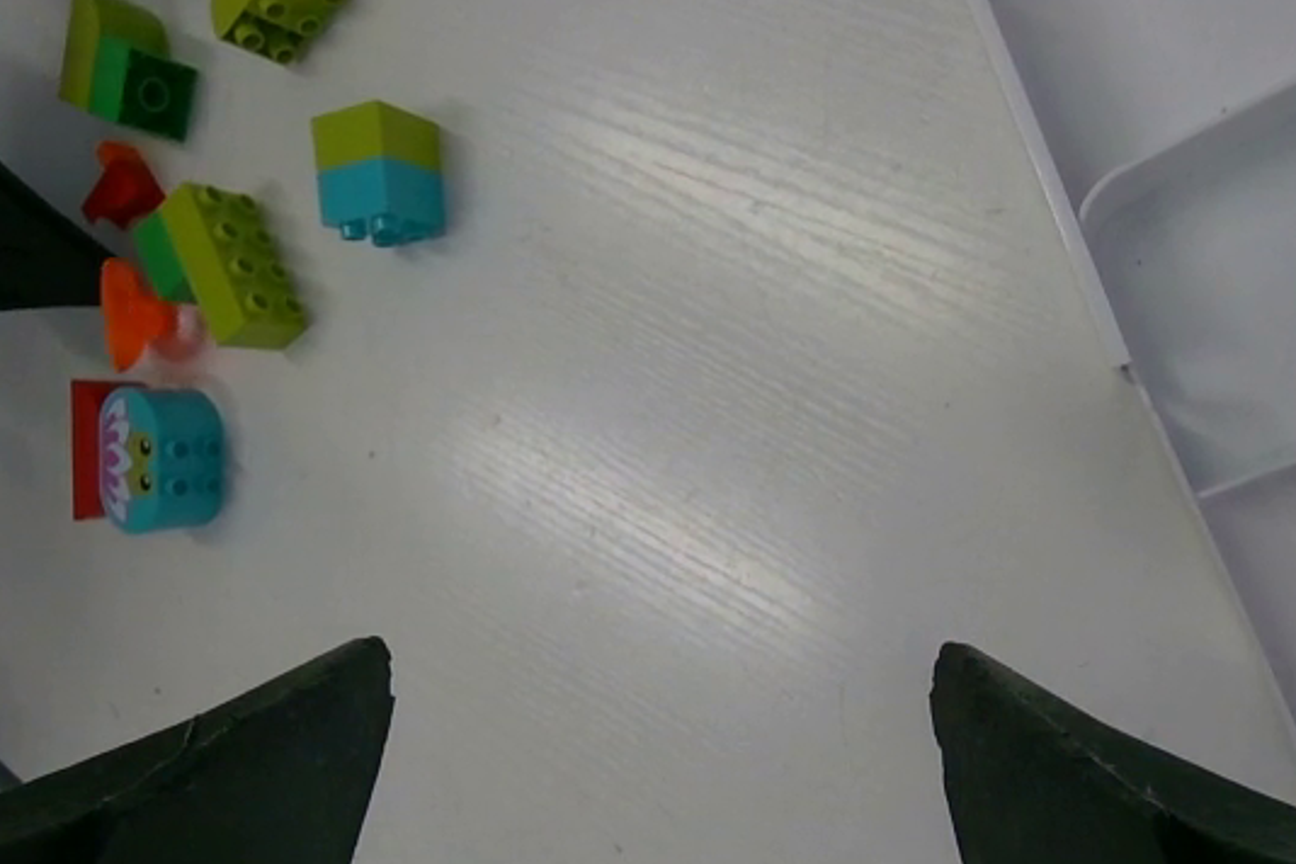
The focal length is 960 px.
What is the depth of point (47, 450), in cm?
47.7
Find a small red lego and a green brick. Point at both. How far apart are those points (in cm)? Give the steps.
Small red lego: at (124, 195), depth: about 41.1 cm
Green brick: at (222, 239), depth: about 36.9 cm
Gap across the image: about 7.2 cm
Depth gap = 41.1 - 36.9 = 4.2 cm
Total distance = sqrt(gap across the image^2 + depth gap^2) = sqrt(7.2^2 + 4.2^2) = 8.3 cm
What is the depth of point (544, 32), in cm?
32.9
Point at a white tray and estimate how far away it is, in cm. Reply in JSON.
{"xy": [1236, 124], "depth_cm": 22.6}
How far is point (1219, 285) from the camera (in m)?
0.251
